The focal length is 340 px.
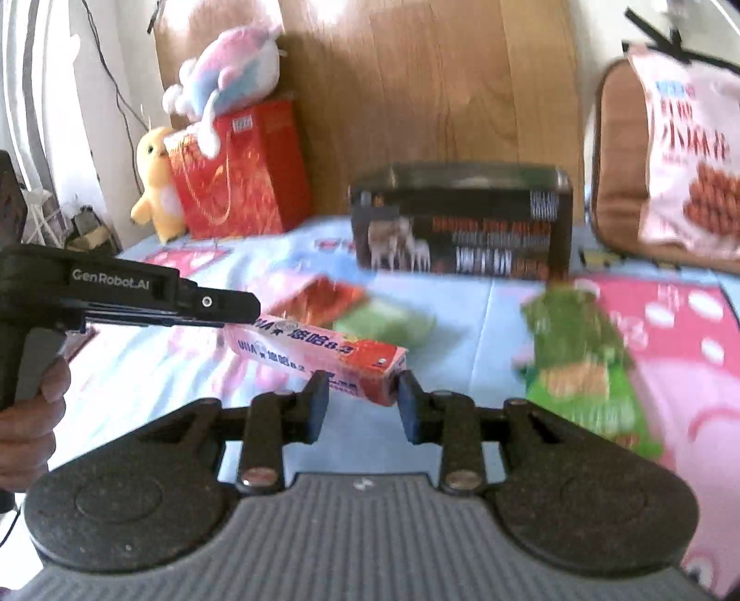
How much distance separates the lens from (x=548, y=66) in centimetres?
30.1

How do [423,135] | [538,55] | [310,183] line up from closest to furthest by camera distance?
[538,55] < [423,135] < [310,183]

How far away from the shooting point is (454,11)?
11.97 inches

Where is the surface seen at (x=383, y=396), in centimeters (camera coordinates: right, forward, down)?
(0.9, 13.0, 3.9)

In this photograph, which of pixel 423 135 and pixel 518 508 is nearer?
pixel 518 508

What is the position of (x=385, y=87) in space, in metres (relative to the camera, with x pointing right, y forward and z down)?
(0.033, 0.408, -0.287)

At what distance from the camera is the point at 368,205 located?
11.71 inches

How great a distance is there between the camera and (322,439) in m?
0.17

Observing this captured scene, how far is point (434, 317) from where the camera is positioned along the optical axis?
0.811ft

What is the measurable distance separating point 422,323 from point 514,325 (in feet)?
0.21

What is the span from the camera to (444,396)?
93mm

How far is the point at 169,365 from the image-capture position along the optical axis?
24.6 cm

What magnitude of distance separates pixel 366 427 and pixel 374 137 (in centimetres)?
41.4

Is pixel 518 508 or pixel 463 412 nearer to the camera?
pixel 518 508

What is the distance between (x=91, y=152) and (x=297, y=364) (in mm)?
779

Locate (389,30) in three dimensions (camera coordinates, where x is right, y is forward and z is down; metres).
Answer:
(0.037, 0.354, -0.352)

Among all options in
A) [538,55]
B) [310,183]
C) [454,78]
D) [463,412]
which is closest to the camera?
[463,412]

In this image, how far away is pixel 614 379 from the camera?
0.14 m

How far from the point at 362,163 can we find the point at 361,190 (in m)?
0.22

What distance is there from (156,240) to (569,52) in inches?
29.47

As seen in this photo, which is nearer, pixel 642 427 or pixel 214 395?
pixel 642 427

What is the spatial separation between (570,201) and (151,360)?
36.9 cm

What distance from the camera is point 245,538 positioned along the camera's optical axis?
4.0cm
